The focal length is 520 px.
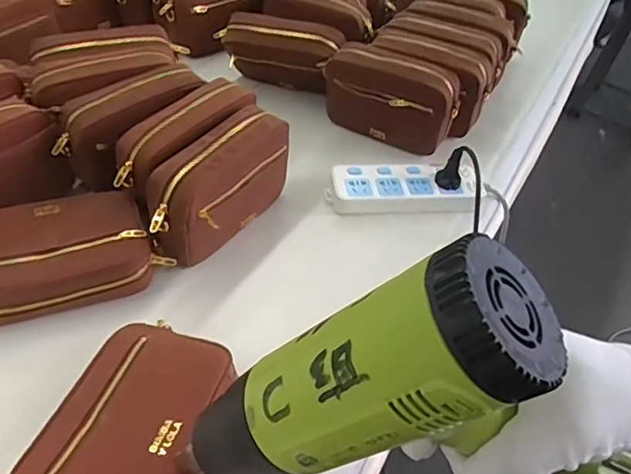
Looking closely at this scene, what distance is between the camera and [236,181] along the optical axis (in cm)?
57.0

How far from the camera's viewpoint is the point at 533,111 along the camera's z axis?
0.853m

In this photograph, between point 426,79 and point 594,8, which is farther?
point 594,8

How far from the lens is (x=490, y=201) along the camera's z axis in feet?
2.311

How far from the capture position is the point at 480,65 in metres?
0.711

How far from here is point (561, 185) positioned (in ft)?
5.199

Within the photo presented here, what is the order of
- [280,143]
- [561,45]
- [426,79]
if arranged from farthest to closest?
[561,45] → [426,79] → [280,143]

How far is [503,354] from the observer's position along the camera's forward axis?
19.0 centimetres

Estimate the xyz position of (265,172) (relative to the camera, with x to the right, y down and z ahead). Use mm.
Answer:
(-59, -77, 621)

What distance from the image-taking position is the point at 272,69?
82.3 centimetres

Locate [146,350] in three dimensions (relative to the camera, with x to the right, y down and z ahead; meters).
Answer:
(-0.149, 0.100, 0.459)

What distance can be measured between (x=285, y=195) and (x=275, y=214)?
39 millimetres

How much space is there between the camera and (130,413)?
41.7cm

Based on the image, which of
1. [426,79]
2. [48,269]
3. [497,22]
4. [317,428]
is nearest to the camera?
[317,428]

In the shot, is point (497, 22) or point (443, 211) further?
point (497, 22)

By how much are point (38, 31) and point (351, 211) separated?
1.914 feet

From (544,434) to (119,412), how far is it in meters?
0.320

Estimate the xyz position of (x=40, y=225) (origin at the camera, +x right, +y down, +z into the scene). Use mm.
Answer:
(-287, -12, 544)

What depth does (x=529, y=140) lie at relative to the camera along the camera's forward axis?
0.826 m

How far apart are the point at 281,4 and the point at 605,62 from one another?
1424 millimetres

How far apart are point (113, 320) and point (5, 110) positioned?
26.2 centimetres

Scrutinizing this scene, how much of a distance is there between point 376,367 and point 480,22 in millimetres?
718

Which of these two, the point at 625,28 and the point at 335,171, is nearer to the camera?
the point at 335,171
